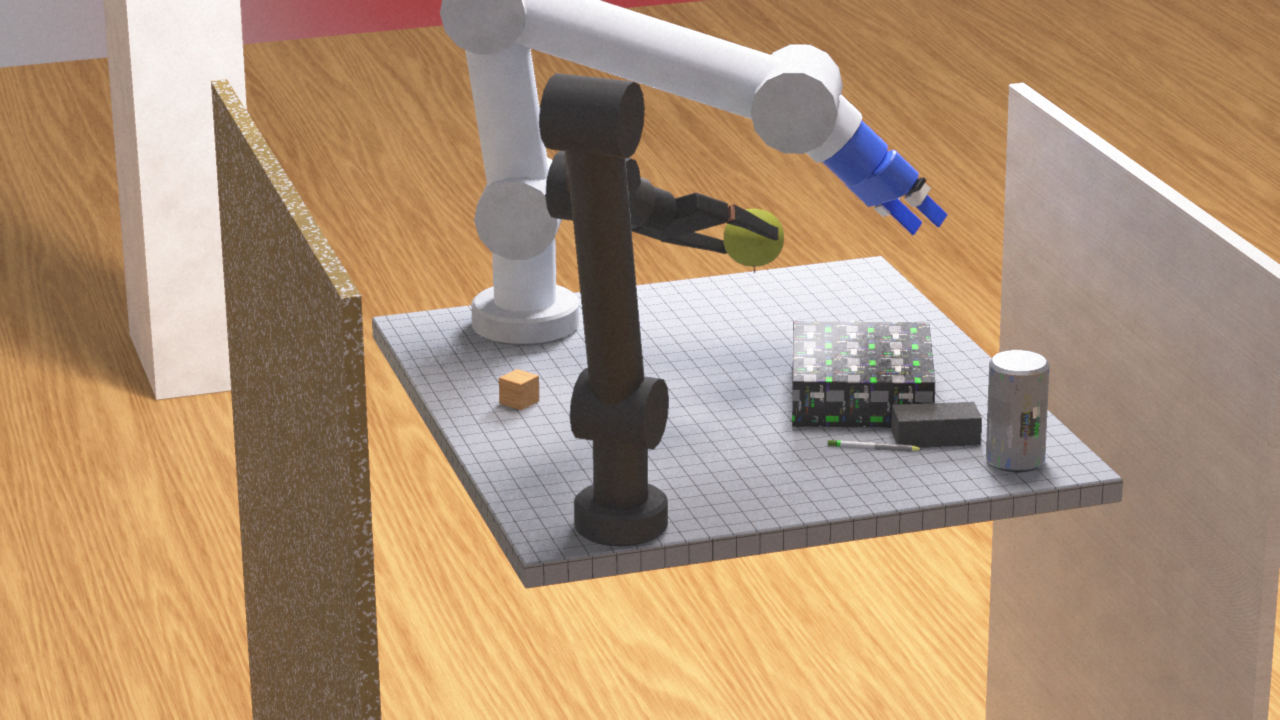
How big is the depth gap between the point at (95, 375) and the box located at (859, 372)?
2.30 m
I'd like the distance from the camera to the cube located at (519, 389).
3.59 m
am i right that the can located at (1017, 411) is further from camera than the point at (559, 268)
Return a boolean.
false
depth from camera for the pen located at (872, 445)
3.49 m
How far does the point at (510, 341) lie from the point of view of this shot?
3.78 m
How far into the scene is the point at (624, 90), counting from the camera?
3.03 m
